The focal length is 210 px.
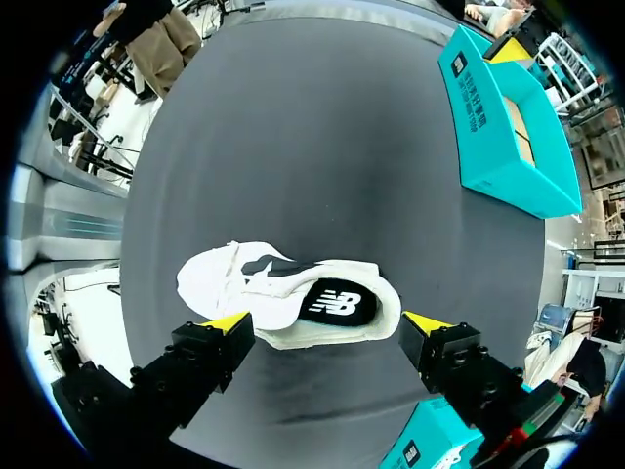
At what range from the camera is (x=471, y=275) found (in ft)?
0.930

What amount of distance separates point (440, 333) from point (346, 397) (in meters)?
0.300

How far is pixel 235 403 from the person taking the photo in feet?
0.867

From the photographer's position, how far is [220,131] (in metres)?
0.284

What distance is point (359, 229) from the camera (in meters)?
0.282

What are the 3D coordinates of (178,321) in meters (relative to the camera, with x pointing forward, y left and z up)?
(0.269, 0.263, -0.143)

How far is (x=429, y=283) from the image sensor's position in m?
0.282

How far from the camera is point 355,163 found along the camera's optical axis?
0.940ft

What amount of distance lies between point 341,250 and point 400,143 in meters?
0.198

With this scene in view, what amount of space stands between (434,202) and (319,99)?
256 mm

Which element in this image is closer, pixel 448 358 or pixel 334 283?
pixel 448 358

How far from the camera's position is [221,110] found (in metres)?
0.286

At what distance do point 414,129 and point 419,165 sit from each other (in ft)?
0.233

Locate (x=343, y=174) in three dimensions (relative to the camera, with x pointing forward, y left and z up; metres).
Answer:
(0.285, -0.022, 0.095)

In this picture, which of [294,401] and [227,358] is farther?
[294,401]

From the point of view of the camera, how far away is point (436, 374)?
61mm

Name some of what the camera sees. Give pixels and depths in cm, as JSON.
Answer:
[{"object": "shoe", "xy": [283, 291], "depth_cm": 17.5}]

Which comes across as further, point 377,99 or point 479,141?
point 377,99
